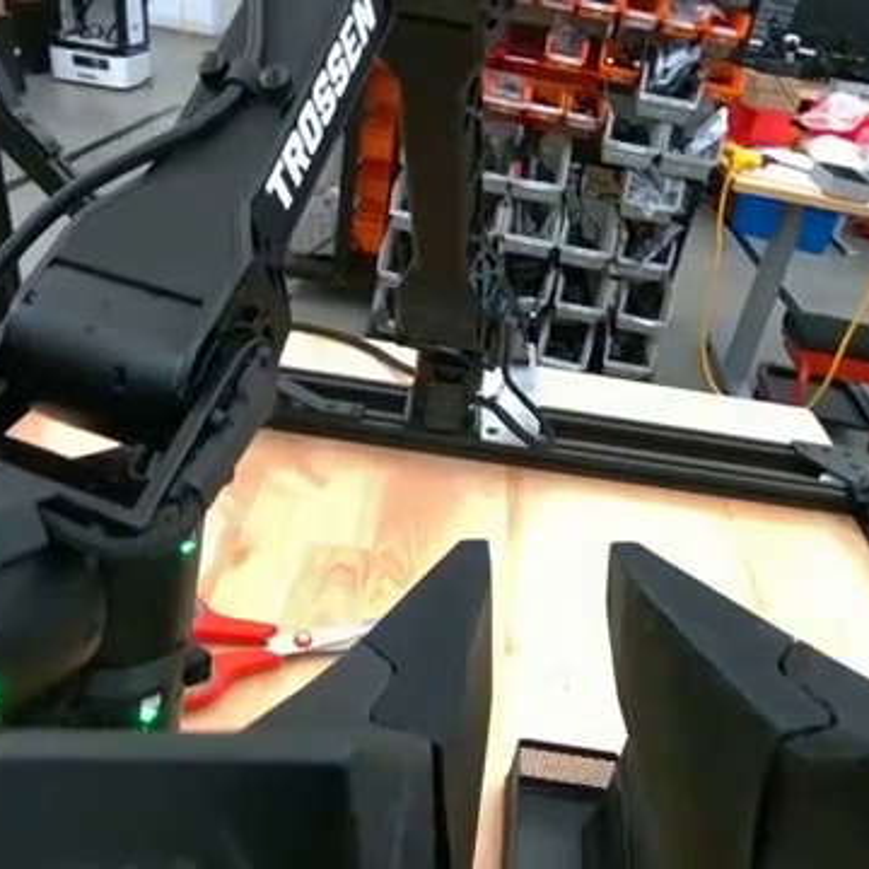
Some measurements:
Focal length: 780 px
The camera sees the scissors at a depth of 45 centimeters.
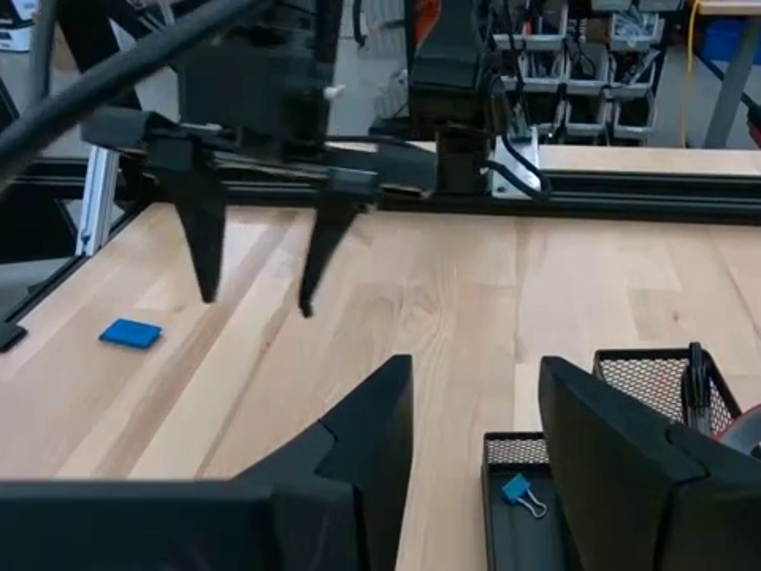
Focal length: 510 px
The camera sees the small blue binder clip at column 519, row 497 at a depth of 29 centimeters.
